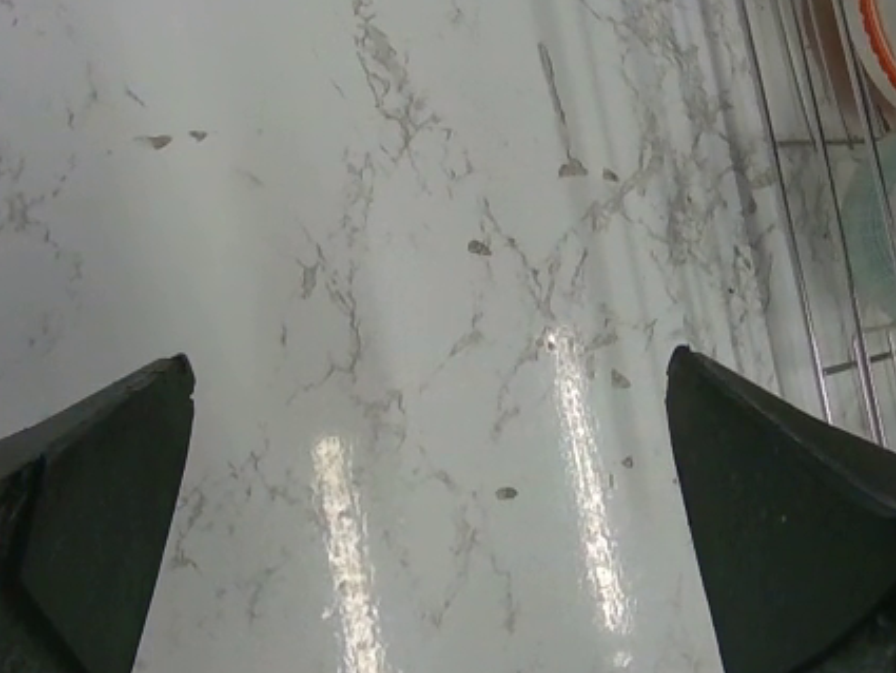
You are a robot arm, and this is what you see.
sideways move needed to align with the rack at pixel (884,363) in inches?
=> 9.6 right
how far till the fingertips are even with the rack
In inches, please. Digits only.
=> 6.4
